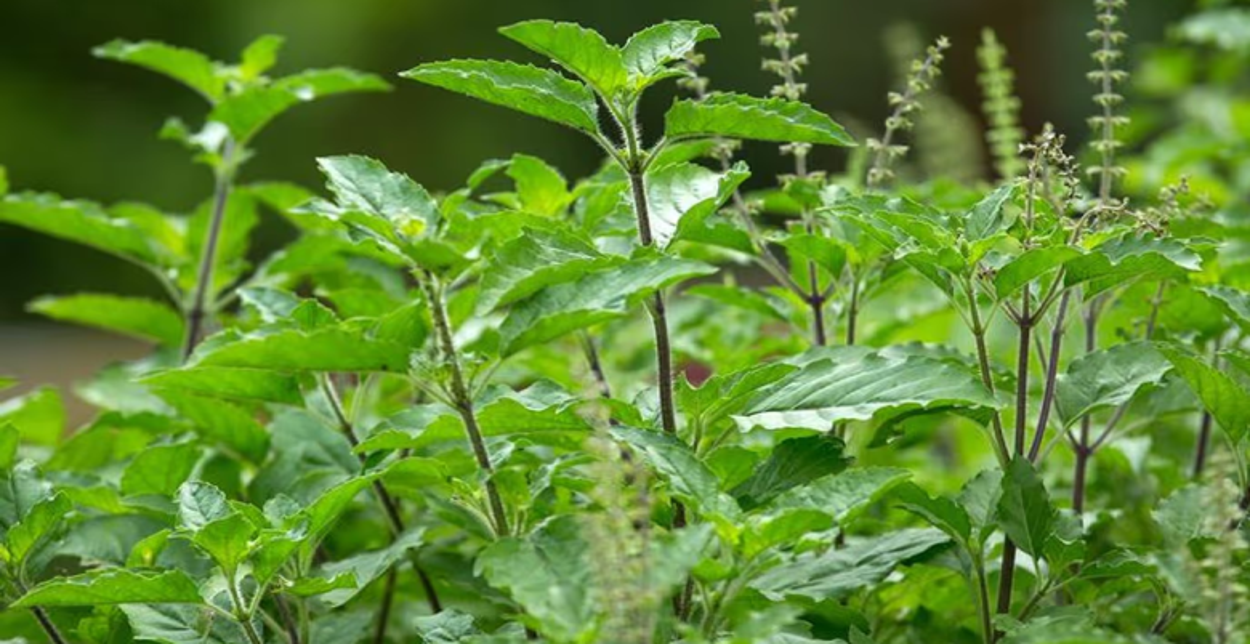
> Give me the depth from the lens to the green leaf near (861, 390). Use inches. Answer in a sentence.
The green leaf near (861, 390) appears at a camera distance of 19.1 in.
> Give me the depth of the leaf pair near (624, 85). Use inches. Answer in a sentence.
The leaf pair near (624, 85) appears at a camera distance of 19.3 in.
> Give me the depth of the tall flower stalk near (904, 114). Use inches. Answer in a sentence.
The tall flower stalk near (904, 114) appears at a camera distance of 23.1 in.
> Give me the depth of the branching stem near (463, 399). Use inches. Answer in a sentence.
The branching stem near (463, 399) appears at a camera distance of 18.7 in.
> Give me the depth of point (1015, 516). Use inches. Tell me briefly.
Point (1015, 516) appears at a camera distance of 19.7 in.
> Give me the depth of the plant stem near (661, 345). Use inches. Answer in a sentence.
The plant stem near (661, 345) appears at a camera distance of 19.5 in.
